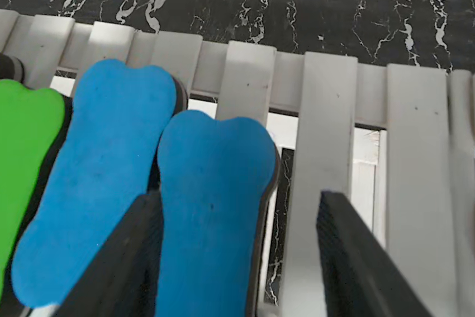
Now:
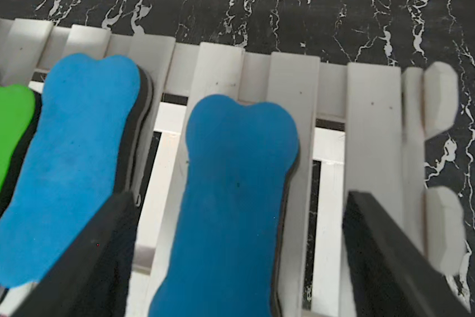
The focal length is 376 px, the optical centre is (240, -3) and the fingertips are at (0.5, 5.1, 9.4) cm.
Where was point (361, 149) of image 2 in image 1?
[405, 156]
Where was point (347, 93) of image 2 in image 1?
[388, 96]
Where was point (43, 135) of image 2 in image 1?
[72, 145]
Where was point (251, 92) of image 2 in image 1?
[283, 94]
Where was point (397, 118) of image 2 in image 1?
[444, 124]
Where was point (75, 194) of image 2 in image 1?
[101, 214]
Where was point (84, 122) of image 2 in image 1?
[116, 136]
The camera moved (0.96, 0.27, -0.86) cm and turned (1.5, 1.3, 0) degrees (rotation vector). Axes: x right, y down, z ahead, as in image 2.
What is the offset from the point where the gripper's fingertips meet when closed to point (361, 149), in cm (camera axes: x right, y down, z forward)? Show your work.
Match in image 1: (405, 156)
Lens distortion: small
Without the rotation = (405, 156) rotated by (-1.5, -1.3, 0) degrees = (397, 166)
Parallax in x = 397 - 361 = 36 px
Pixels from centre = 397 - 240 = 157 px
Depth = (focal length × move right - pixels from centre × move ahead) / parallax = (376 × 0.96 - 157 × (-0.86)) / 36 = (360.96 - (-135.02)) / 36 = 495.98 / 36 = 13.8 cm
Right of the camera ≈ 4.5 cm
Down from the camera ≈ 5.2 cm
Offset = (right, down, depth) - fingertips = (4.5, 5.2, 13.8) - (0.5, 5.1, 9.4) = (4.0, 0.1, 4.4) cm
If I closed now, would that point be between the fingertips? no
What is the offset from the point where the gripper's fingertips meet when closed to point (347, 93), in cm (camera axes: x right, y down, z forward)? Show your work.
Match in image 1: (388, 96)
Lens distortion: small
Without the rotation = (388, 96) rotated by (-1.5, -1.3, 0) degrees = (379, 106)
Parallax in x = 379 - 347 = 32 px
Pixels from centre = 379 - 240 = 139 px
Depth = (focal length × move right - pixels from centre × move ahead) / parallax = (376 × 0.96 - 139 × (-0.86)) / 32 = (360.96 - (-119.54)) / 32 = 480.5 / 32 = 15.0 cm
Right of the camera ≈ 4.3 cm
Down from the camera ≈ 3.6 cm
Offset = (right, down, depth) - fingertips = (4.3, 3.6, 15.0) - (0.5, 5.1, 9.4) = (3.8, -1.5, 5.6) cm
If I closed now, would that point be between the fingertips? no
